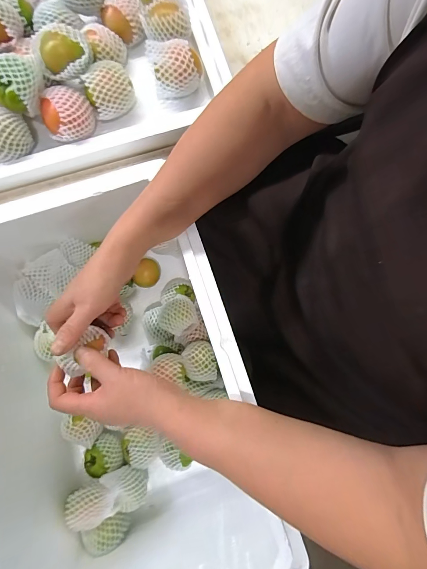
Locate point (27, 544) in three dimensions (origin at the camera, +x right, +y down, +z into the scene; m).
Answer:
(-0.237, 0.330, 0.450)

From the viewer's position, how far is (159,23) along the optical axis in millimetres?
365

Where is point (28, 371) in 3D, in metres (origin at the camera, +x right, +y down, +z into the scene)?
(-0.324, 0.148, 0.589)

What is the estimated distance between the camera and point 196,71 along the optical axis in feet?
1.23

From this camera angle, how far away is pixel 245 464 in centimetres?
30.1

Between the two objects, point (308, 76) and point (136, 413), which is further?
point (136, 413)

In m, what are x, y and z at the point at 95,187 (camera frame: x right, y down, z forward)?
(-0.146, -0.123, 0.391)

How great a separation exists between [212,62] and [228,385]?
0.41 m

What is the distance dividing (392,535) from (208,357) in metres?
0.28

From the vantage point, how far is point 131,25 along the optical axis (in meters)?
0.39

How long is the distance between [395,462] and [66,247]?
48.0cm

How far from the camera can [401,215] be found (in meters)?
0.20

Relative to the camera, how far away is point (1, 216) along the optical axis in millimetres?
383

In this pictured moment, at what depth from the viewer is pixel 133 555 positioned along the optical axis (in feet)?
1.54

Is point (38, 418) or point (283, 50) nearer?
point (283, 50)

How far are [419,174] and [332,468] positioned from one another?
0.25 metres

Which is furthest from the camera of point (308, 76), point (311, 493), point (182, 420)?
point (182, 420)

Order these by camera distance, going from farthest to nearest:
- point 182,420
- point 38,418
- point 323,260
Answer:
1. point 38,418
2. point 323,260
3. point 182,420

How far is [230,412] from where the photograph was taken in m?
0.33

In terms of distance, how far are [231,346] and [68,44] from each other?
395 millimetres

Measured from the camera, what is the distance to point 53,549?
1.504ft

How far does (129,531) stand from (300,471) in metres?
0.36

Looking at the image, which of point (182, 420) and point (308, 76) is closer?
point (308, 76)
